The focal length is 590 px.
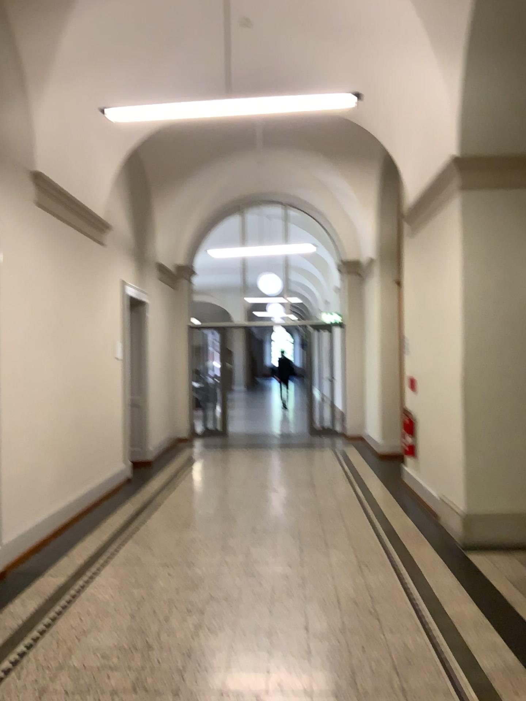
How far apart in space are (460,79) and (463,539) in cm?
357

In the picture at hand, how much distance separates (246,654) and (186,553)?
161 cm

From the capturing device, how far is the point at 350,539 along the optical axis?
15.6 feet

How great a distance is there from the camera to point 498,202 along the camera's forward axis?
4664 mm

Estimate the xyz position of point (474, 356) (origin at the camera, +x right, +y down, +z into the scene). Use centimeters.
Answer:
(164, 6, 459)

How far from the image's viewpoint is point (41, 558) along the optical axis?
14.0 feet

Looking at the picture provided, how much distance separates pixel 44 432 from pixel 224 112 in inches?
117

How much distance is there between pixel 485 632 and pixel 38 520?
3.29 meters

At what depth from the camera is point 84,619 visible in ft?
11.0

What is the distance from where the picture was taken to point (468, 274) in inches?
181

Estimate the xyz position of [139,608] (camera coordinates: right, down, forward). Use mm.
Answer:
(-739, 1543, 3492)

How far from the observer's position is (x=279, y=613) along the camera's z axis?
340 cm

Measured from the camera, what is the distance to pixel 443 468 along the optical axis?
4988mm

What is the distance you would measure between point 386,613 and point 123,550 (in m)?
2.09

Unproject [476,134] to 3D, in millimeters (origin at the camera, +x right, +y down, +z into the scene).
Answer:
(1662, -1676, 4594)

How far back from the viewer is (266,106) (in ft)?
11.2

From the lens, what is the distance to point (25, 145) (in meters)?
4.67
